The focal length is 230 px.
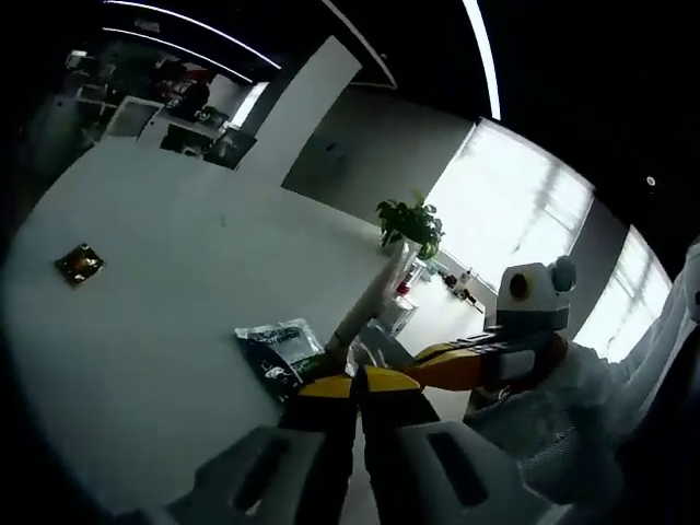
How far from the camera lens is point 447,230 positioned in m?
2.438

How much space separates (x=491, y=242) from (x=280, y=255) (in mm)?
2368

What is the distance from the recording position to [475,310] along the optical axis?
1285 millimetres

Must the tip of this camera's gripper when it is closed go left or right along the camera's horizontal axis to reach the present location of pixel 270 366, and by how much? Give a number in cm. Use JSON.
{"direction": "left", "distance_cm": 8.9}

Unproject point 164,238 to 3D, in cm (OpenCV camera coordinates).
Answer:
(-29.9, -3.7, 27.0)

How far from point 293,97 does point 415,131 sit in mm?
1609

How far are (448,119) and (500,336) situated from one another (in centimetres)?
312.7

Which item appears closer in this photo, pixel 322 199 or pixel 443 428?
pixel 443 428

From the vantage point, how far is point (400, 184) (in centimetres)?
269.4

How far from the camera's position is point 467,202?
2329 mm

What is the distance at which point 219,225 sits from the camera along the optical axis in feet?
1.364

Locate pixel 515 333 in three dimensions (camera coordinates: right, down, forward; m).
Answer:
(0.152, 0.067, 0.173)

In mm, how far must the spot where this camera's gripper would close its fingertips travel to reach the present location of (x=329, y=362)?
174

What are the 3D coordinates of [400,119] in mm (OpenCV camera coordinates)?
(636, -1989, 2731)

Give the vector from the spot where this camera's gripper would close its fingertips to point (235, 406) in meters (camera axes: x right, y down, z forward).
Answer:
(-0.104, 0.078, 0.033)

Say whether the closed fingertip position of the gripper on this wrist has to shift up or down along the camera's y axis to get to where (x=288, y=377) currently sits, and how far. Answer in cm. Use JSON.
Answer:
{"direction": "down", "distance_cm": 7.4}

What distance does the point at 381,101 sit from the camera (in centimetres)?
289.6

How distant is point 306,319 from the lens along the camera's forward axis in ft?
1.111

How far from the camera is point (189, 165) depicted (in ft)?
1.986

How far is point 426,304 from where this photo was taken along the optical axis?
30.12 inches

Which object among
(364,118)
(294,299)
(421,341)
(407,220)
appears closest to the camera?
(294,299)

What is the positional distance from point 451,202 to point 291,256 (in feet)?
7.837

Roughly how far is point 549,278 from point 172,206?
0.599 metres

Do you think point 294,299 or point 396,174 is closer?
point 294,299

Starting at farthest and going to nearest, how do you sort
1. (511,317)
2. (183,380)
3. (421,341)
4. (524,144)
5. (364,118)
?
1. (364,118)
2. (524,144)
3. (421,341)
4. (511,317)
5. (183,380)

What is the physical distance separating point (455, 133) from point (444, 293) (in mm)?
2292
